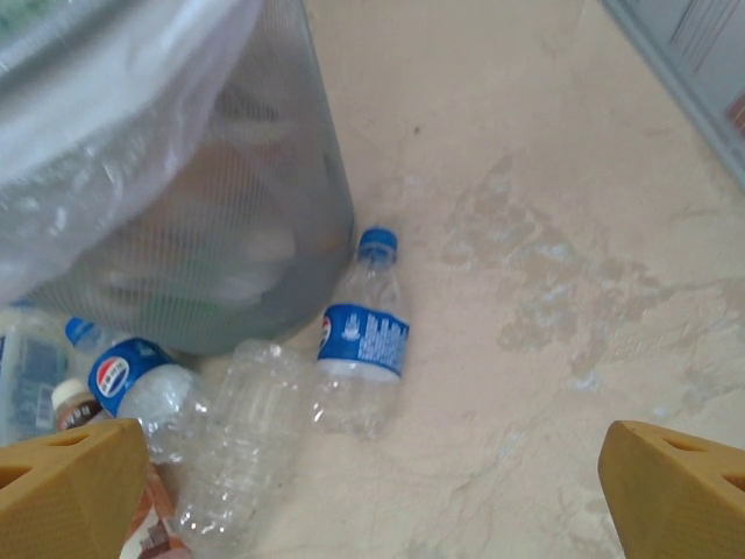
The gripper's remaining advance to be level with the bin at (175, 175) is 3 inches.
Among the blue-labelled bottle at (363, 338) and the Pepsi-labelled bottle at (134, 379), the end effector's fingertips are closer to the blue-labelled bottle.
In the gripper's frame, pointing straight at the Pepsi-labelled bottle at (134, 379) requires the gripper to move down.
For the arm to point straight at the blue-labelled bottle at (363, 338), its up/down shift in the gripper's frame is 4 inches down.
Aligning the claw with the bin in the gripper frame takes 3 inches to the left and 1 inch up.
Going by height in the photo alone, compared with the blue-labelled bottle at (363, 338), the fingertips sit lower.
